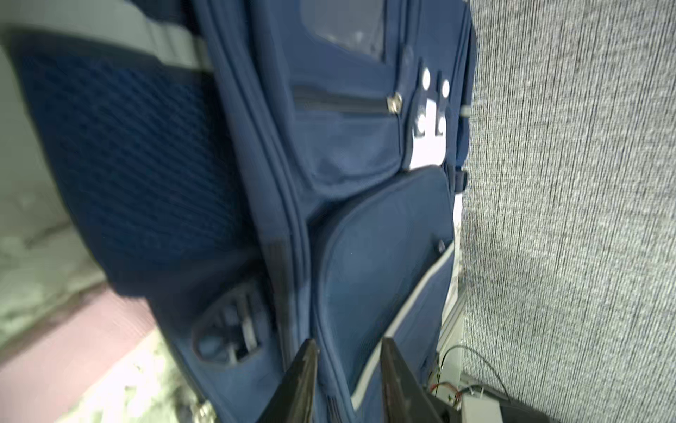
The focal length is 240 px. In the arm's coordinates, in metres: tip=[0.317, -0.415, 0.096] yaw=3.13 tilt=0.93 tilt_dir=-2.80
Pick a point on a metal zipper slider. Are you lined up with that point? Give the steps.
Metal zipper slider: pixel (395, 102)
Going straight down, the gripper lands at: (295, 319)
Gap right in the picture ≈ 0.080 m
Gap up in the picture ≈ 0.103 m
Picture right, in the arm's axes = (cos(yaw), sin(yaw)) = (cos(3.13), sin(3.13)) = (-1.000, 0.012)
Picture up, in the arm's axes = (-sin(yaw), cos(yaw)) = (-0.012, -1.000)
Move = gap right * picture right + gap up * picture up = 0.080 * (-1.000, 0.012) + 0.103 * (-0.012, -1.000) = (-0.081, -0.102) m
Goal = tip + move = (0.317, -0.415) + (-0.081, -0.102) = (0.236, -0.517) m
Length of the move = sqrt((-0.081)^2 + (-0.102)^2) = 0.130 m
Lined up (within 0.02 m)? 0.130 >= 0.02, so no
